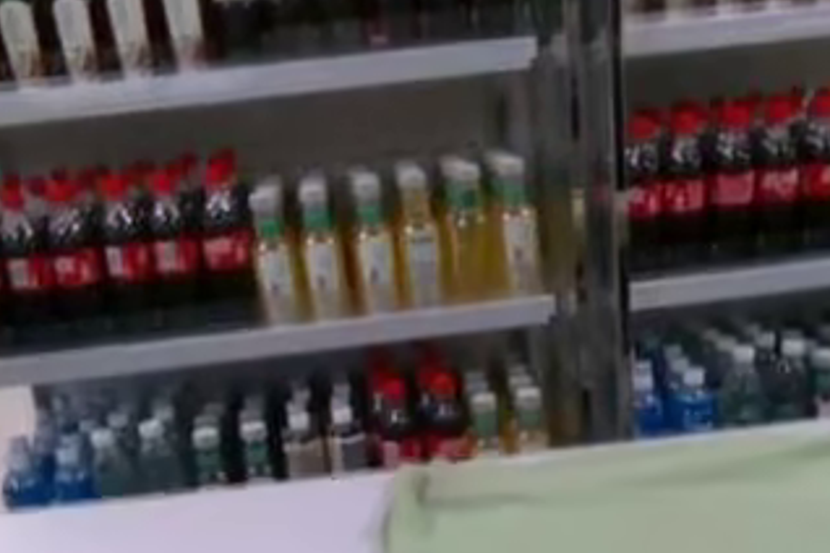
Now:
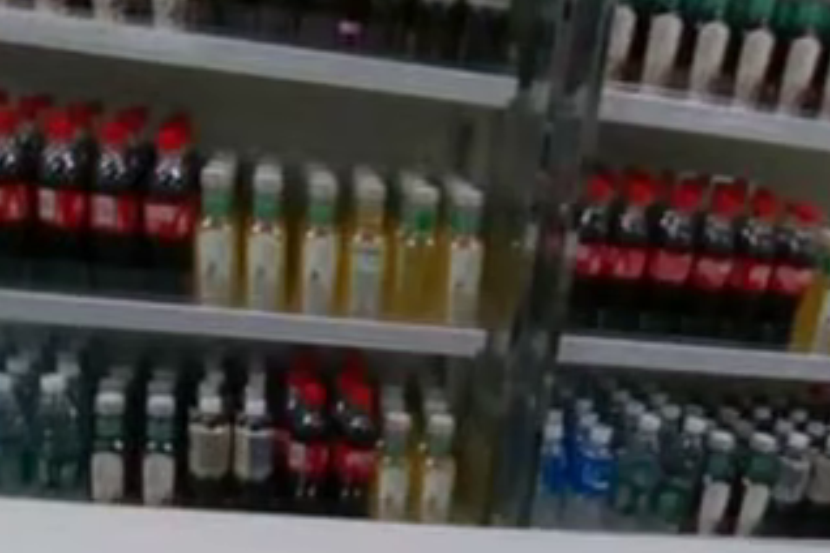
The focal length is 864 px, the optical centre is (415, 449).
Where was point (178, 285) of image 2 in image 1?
[249, 312]
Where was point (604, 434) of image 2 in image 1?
[697, 375]
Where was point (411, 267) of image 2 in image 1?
[466, 247]
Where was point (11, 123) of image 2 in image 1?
[72, 195]
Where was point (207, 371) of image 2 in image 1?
[293, 391]
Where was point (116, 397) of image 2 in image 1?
[211, 431]
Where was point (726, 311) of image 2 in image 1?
[803, 222]
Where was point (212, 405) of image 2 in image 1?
[301, 422]
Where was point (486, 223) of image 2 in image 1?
[536, 187]
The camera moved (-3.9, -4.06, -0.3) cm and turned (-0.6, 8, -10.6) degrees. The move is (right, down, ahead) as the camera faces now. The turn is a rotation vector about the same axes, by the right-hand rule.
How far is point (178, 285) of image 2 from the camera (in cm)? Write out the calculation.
Match in image 1: (249, 312)
Lens distortion: small
With the camera's turn undone = (249, 312) rotated by (0.6, -8, 10.6) degrees = (150, 257)
Parallax in x = 150 - 178 = -28 px
Pixels from centre = 150 - 415 = -265 px
Depth = (focal length * move right - pixels from centre * move ahead) / parallax = (864 * (-3.9) - (-265) * (-0.3)) / (-28) = (-3369.6 - 79.5) / (-28) = -3449.1 / (-28) = 123.2 cm
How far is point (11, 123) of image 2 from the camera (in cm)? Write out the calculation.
Match in image 1: (72, 195)
Lens distortion: small
With the camera's turn undone = (72, 195) rotated by (0.6, -8, 10.6) degrees = (-19, 94)
Parallax in x = -19 - 11 = -30 px
Pixels from centre = -19 - 415 = -434 px
Depth = (focal length * move right - pixels from centre * move ahead) / parallax = (864 * (-3.9) - (-434) * (-0.3)) / (-30) = (-3369.6 - 130.2) / (-30) = -3499.8 / (-30) = 116.7 cm
